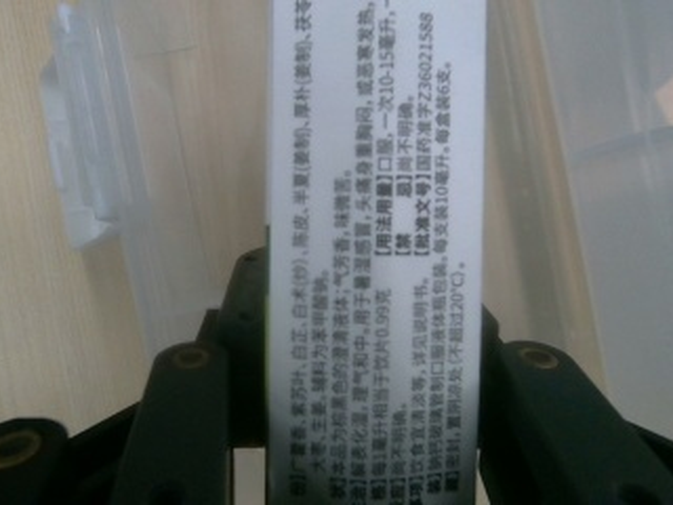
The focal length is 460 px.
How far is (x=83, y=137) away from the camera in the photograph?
12.5cm

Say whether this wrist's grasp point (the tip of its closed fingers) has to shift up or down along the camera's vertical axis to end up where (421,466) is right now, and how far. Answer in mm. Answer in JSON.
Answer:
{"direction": "down", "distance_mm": 26}

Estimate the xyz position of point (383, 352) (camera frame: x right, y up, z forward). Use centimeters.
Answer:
(0.7, -1.4, 6.7)

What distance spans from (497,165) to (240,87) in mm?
138

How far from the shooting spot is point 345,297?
66mm

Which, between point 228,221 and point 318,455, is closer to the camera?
point 318,455

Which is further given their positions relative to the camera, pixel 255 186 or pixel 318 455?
pixel 255 186

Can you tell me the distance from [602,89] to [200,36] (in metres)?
0.211

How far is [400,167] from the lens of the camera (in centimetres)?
6.6

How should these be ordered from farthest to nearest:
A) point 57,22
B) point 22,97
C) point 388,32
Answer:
point 22,97 → point 57,22 → point 388,32

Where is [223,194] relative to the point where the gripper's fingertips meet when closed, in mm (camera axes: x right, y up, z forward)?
(-54, 35, 112)

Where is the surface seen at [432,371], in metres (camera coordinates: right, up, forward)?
(0.014, -0.018, 0.069)

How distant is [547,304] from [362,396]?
0.213 meters

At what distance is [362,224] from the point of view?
65mm

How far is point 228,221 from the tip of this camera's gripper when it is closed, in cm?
12.6

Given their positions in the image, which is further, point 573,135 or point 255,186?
point 573,135

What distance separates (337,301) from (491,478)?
0.038 m

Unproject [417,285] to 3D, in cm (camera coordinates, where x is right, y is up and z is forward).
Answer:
(1.2, -0.5, 6.7)

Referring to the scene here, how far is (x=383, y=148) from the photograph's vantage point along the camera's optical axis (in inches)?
2.56

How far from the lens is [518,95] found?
0.247 metres

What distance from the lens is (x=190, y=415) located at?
5.9cm

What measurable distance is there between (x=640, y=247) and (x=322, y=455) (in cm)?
25.3

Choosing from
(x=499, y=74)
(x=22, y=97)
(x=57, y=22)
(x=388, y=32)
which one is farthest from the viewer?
(x=499, y=74)

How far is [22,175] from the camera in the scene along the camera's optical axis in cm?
21.0

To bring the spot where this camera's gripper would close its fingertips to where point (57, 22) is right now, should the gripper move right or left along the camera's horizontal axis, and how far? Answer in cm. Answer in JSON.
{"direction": "left", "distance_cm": 7.8}

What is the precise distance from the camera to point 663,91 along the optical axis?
0.846ft

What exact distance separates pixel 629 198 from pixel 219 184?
8.50 inches
